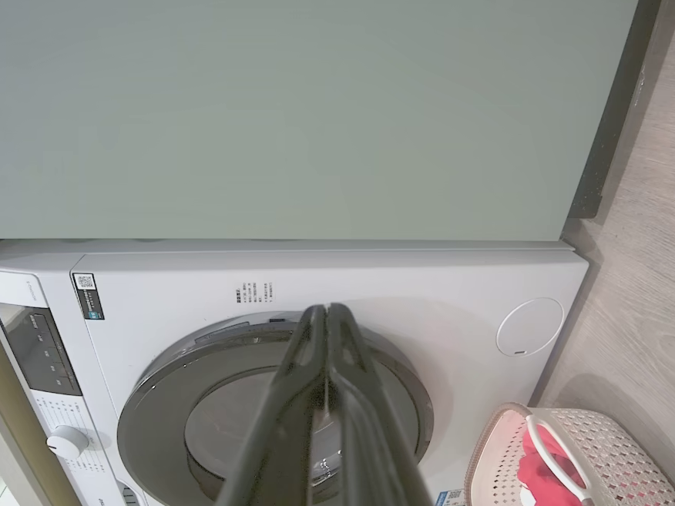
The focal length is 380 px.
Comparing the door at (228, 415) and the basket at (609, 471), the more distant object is the door.
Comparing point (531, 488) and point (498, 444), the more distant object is point (498, 444).
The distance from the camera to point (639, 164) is 54 centimeters.
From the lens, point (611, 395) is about 56 centimeters away.
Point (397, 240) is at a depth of 54 centimeters.
